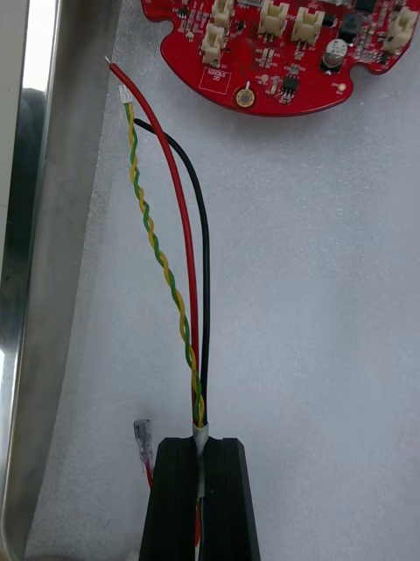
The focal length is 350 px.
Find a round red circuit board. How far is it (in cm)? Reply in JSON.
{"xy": [271, 43], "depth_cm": 11.1}
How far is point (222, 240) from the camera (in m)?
0.138
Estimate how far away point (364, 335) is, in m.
0.137
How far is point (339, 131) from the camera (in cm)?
12.4
